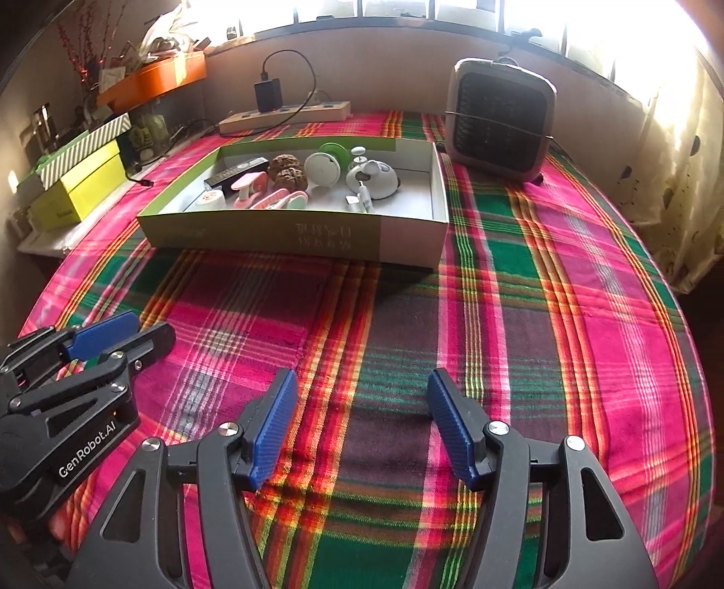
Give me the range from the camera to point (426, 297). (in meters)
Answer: about 0.155 m
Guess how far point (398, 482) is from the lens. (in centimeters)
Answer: about 9.5 cm
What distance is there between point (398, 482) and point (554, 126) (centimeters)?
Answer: about 65.2 cm
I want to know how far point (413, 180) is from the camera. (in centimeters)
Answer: about 24.0 cm
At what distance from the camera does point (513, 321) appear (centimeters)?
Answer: about 14.3 cm
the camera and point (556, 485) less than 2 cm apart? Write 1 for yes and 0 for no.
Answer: 0
